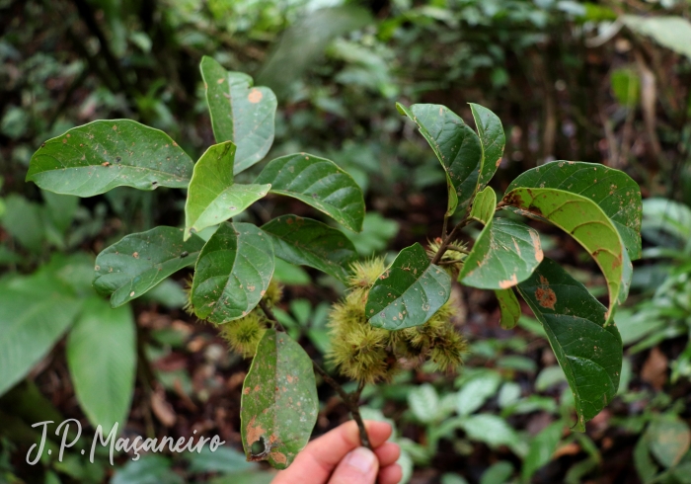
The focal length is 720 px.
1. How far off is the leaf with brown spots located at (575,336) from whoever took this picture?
30 cm
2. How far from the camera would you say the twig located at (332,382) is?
35 cm
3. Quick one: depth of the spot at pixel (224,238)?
31 cm
